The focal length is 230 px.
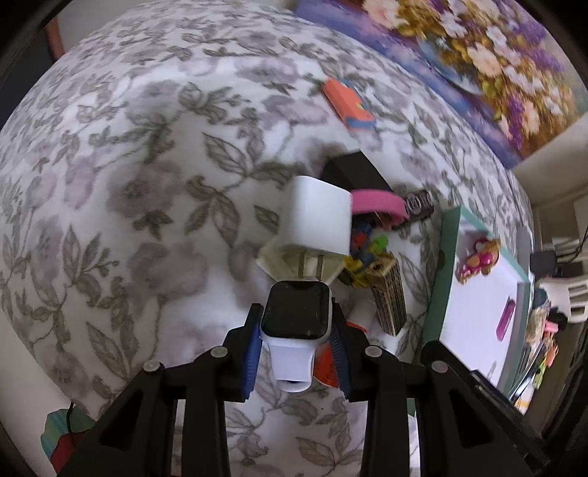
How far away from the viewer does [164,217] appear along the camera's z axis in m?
0.156

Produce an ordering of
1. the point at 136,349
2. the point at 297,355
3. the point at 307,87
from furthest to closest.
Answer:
1. the point at 307,87
2. the point at 136,349
3. the point at 297,355

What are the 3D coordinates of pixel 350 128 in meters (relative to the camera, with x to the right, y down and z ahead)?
(0.062, -0.133, 0.213)

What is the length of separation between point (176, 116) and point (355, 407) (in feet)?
1.067

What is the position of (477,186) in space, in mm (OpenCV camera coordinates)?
(299, -106, 265)

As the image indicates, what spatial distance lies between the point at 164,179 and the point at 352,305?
191mm

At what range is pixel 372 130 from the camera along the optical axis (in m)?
0.222

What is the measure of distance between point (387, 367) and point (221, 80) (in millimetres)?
286

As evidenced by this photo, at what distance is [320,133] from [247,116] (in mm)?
74

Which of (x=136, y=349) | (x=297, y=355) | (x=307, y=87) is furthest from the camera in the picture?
(x=307, y=87)

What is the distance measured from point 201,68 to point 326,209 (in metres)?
0.235

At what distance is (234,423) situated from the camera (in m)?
0.140

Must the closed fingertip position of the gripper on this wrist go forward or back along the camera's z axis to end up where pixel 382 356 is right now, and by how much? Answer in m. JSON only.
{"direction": "back", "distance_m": 0.060}

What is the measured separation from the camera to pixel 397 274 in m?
0.147

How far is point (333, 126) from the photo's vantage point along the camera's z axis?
210mm

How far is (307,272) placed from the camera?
12.8 cm

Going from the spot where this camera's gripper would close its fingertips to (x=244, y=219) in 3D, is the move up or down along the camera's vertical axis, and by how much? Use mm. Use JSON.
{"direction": "up", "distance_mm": 60}

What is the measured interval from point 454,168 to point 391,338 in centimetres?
26.0

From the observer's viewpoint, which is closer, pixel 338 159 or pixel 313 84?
pixel 338 159

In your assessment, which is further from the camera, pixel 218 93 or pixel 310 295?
pixel 218 93

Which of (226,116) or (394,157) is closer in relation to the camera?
(226,116)

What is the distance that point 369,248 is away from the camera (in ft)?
0.515

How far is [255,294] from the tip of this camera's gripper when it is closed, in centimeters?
4.4

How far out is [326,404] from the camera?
0.527ft

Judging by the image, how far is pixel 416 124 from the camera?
0.246 meters

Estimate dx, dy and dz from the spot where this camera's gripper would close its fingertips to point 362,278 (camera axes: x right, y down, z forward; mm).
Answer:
(49, -16, 23)

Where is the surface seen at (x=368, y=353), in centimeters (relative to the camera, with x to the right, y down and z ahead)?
(2.7, 3.7, 7.3)
